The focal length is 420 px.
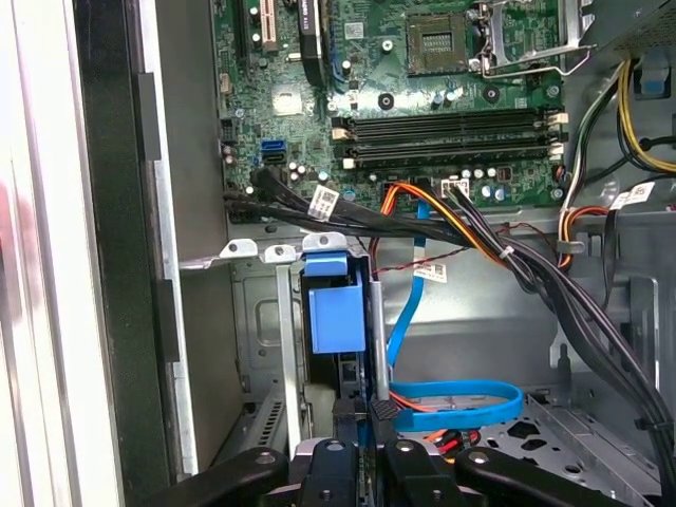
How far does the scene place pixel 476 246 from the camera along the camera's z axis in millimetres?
250

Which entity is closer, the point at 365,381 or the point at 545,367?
the point at 365,381

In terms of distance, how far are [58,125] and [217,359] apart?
0.229 m

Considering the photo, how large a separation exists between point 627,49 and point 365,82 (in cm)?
16.8

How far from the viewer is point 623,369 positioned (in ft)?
0.672

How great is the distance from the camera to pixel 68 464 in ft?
1.121

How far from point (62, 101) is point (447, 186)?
0.301m

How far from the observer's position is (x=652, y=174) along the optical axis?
30.5cm

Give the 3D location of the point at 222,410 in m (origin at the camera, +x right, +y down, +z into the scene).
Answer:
(-0.071, 0.096, 0.263)

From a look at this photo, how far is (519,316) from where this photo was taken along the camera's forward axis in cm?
32.4

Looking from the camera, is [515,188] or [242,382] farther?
[242,382]

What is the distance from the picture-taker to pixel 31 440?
1.120 ft

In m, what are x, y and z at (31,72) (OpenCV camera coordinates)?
(-0.238, -0.145, 0.324)

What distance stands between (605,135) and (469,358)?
19.4 centimetres

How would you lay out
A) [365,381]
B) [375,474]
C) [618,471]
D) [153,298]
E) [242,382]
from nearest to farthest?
[375,474] → [153,298] → [365,381] → [618,471] → [242,382]

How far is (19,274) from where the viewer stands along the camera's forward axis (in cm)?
33.4

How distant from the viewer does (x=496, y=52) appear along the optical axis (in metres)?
0.290

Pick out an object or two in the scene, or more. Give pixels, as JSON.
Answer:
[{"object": "blue cable", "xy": [465, 419]}]
